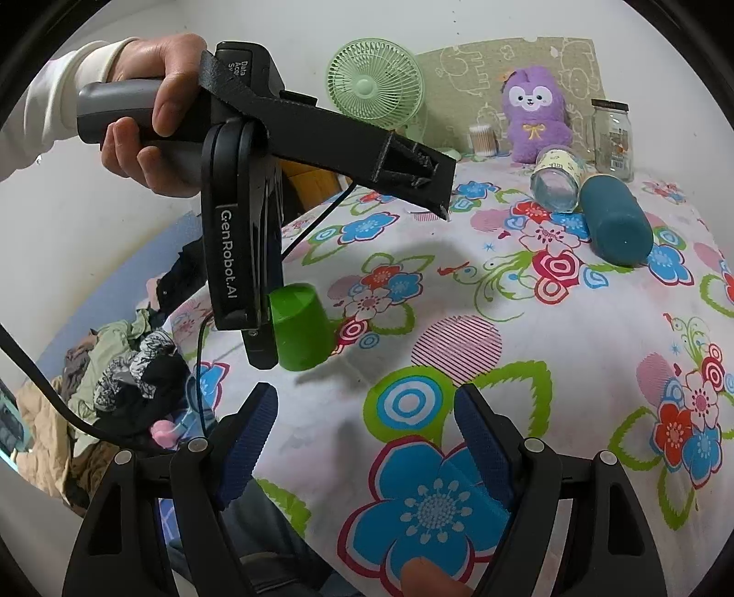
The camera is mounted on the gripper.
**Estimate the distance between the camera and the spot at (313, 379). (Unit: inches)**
7.7 inches

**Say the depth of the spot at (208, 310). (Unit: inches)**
13.7 inches

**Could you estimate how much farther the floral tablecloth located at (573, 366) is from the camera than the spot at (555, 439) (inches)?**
1.0 inches

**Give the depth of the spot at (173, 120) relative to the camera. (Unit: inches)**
3.0 inches

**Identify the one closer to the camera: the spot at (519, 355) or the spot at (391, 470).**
The spot at (391, 470)

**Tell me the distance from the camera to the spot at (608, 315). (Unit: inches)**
5.6 inches

